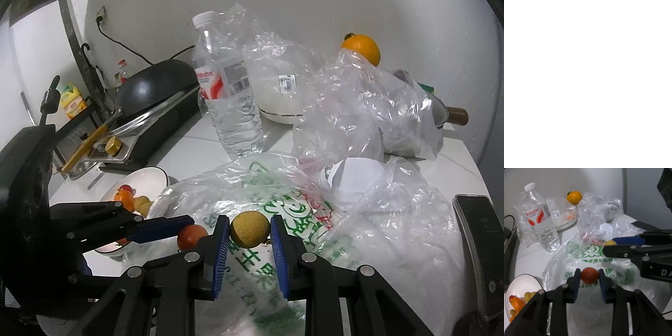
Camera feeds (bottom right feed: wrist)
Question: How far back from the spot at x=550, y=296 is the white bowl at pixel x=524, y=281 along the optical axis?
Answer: Roughly 8.9 cm.

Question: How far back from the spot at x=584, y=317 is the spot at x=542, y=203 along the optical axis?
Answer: Roughly 3.4 cm.

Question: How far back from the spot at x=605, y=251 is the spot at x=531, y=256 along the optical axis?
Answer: Roughly 13.7 cm.

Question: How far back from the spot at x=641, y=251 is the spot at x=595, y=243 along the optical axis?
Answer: Roughly 16.0 cm.

